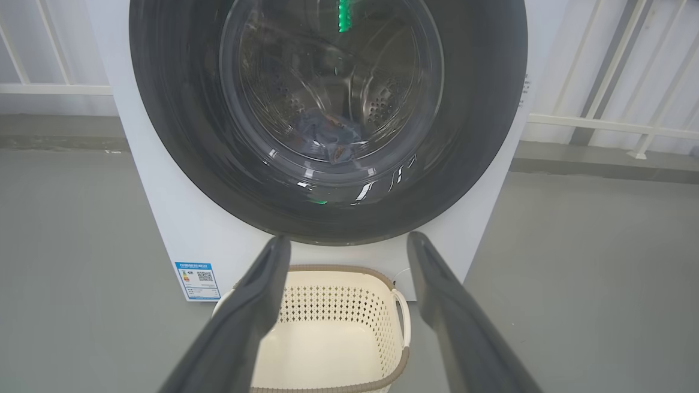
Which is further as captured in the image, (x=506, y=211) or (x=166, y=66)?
(x=506, y=211)

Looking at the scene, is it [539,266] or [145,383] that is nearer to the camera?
[145,383]

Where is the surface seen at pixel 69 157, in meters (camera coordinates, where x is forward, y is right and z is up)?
(1.044, -1.034, 0.144)

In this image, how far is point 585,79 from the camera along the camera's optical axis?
4.025 ft

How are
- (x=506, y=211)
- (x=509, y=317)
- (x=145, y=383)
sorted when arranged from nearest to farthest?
(x=145, y=383) < (x=509, y=317) < (x=506, y=211)

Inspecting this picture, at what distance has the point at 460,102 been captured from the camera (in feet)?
1.203

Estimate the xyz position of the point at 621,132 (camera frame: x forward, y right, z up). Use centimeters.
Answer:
(132.4, 132.8, 31.1)

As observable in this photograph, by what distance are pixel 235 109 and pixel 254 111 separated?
26 mm

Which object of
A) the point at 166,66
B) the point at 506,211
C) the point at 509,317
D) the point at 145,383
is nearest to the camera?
the point at 166,66

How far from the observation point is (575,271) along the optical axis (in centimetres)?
75.9

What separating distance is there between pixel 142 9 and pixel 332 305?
53.2 cm

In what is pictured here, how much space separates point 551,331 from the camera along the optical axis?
1.951ft

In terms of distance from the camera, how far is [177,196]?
45.8cm

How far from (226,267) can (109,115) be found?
0.993m

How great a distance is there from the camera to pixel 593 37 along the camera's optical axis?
1132mm

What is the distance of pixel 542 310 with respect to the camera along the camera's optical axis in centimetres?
64.2

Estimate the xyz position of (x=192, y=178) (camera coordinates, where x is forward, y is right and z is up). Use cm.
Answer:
(41.3, -22.2, 2.4)

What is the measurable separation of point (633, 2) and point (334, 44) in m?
1.450

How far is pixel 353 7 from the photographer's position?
1.119 ft

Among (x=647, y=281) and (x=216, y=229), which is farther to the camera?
(x=647, y=281)

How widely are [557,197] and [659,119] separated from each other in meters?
0.690

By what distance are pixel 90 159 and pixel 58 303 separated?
682 mm

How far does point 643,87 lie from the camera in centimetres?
117.3
